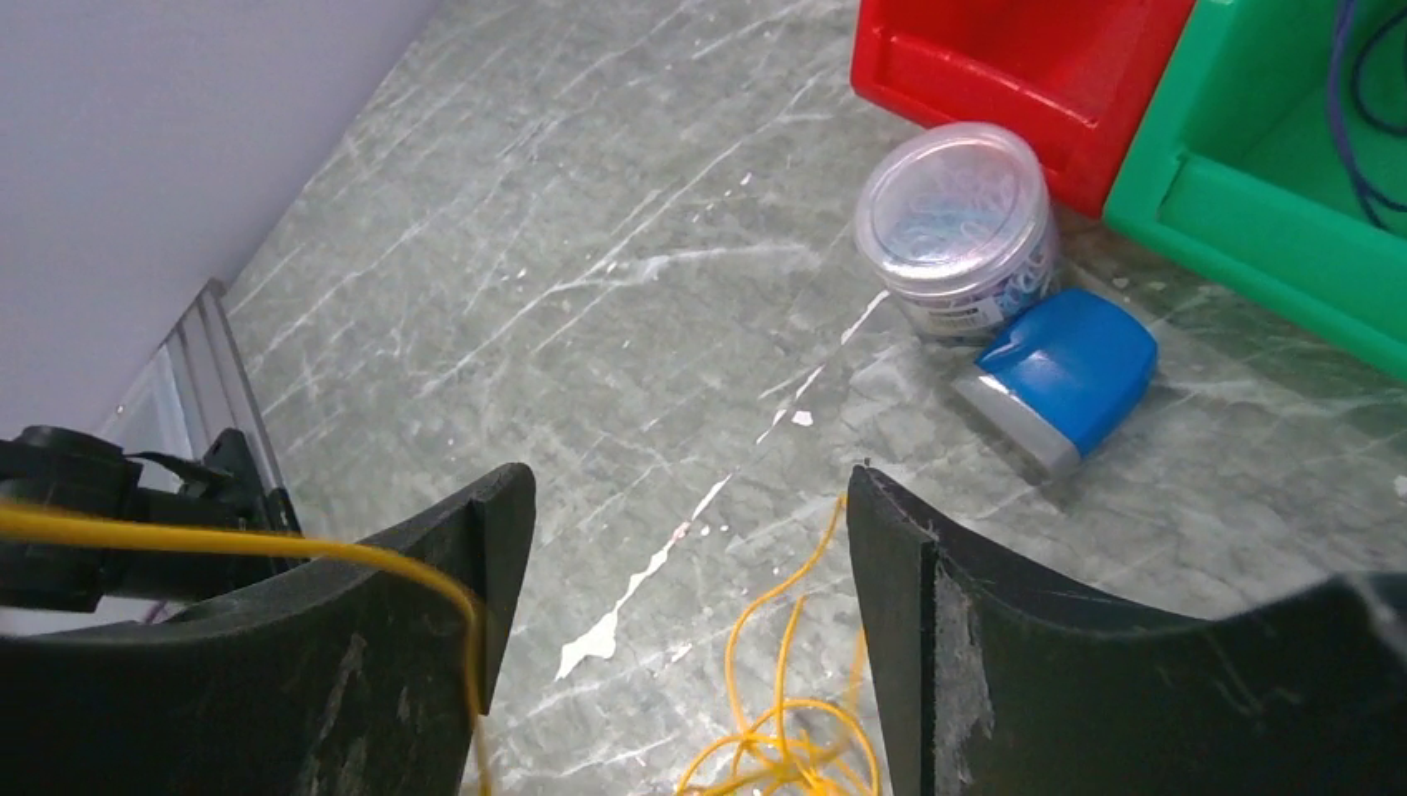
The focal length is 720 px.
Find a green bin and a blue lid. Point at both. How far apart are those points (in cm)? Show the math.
Green bin: pixel (1233, 199), depth ≈ 19.2 cm
Blue lid: pixel (1072, 357), depth ≈ 22.1 cm
Gap in the image plane ≈ 5.0 cm
Depth gap = 22.1 - 19.2 = 2.9 cm
Distance = √(gap in the image plane² + depth gap²) = √(5.0² + 2.9²) = 5.8 cm
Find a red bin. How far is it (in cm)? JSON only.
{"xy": [1037, 90], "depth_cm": 23.3}
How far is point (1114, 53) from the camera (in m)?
0.268
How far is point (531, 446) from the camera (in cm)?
36.0
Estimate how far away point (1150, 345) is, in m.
0.214
